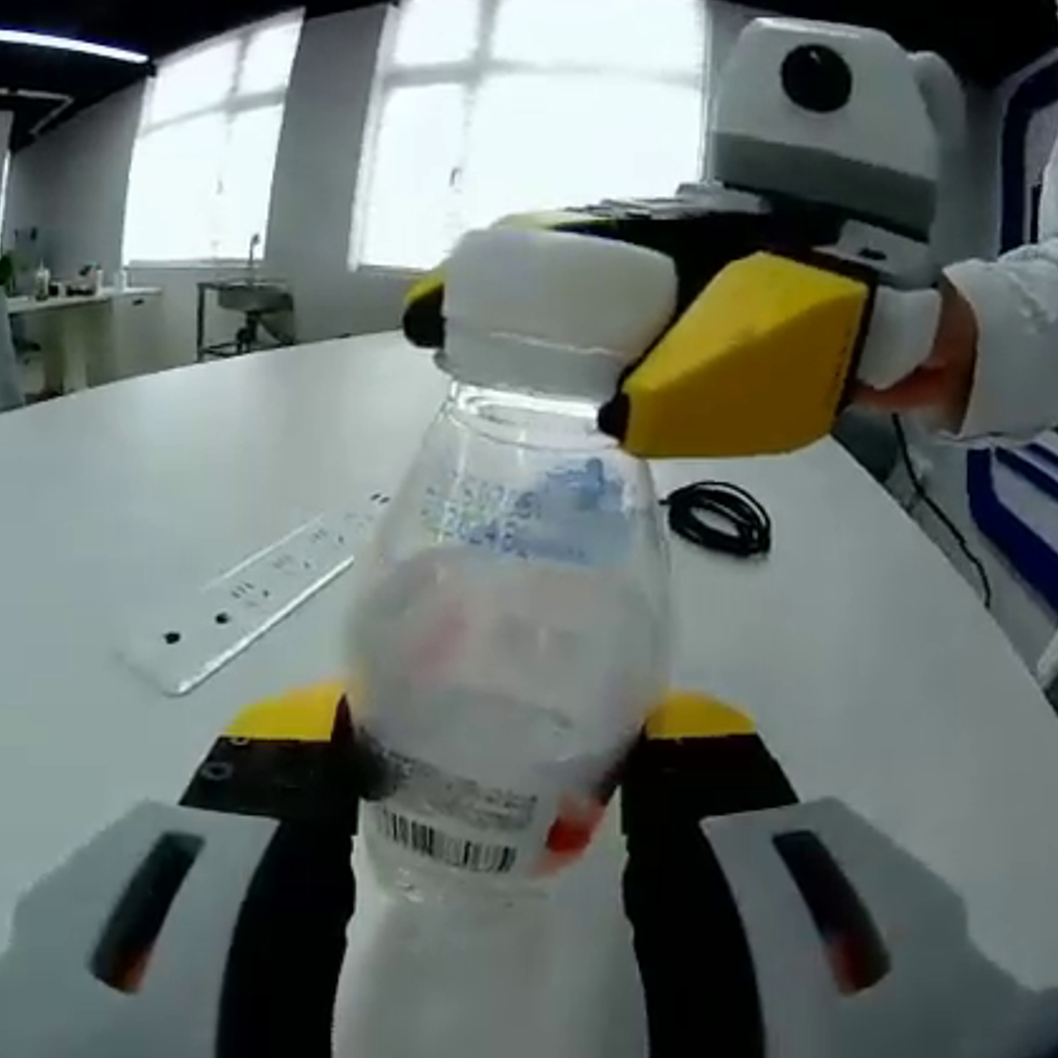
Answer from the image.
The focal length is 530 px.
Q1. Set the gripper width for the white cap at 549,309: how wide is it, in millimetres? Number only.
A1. 21

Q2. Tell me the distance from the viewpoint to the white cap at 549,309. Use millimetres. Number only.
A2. 63

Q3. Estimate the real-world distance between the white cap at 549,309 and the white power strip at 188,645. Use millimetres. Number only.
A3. 270

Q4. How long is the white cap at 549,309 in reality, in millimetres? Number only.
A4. 29

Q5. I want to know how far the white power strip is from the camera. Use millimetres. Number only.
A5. 238

